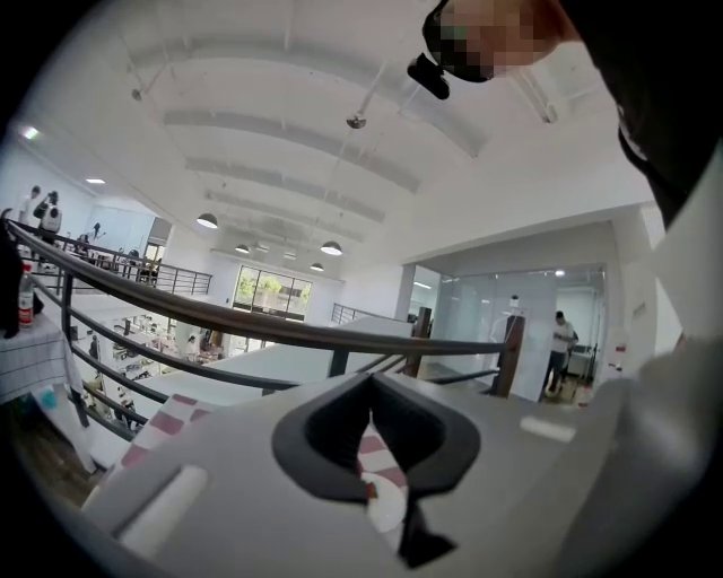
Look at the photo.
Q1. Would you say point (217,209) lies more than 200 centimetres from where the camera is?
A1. Yes

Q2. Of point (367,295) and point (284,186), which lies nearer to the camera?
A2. point (284,186)

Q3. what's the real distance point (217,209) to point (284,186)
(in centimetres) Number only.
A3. 260

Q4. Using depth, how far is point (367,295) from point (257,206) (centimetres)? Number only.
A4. 401

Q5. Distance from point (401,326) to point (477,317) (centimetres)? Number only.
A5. 237

